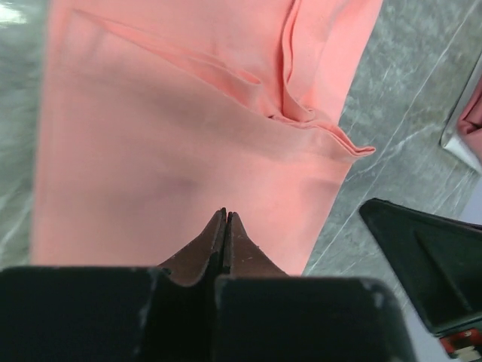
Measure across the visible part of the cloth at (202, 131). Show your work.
Physical size ≈ 21.3 cm
Edge pixels: (40, 125), (347, 137)
Apparent size = √((347 - 40)² + (137 - 125)²) = 307 px
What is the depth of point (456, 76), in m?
0.392
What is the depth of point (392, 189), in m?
0.401
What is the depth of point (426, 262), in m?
0.174
